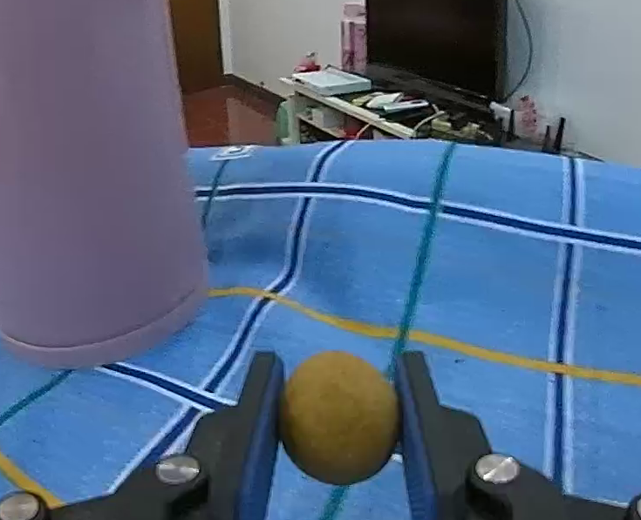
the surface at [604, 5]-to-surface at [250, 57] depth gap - 2579 mm
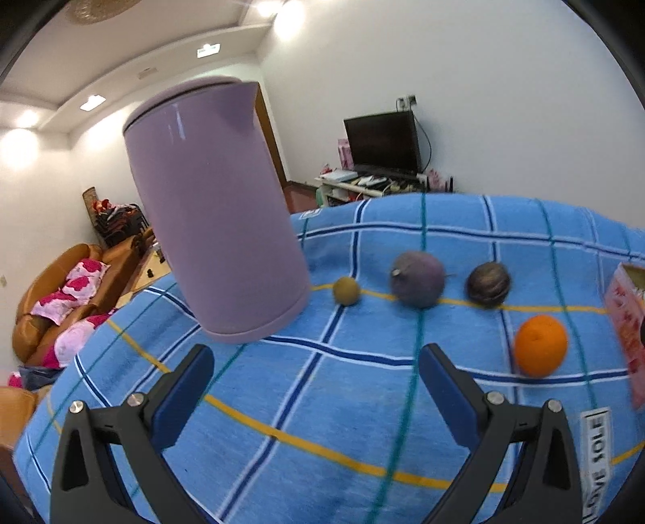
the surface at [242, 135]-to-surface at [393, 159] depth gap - 1435 mm
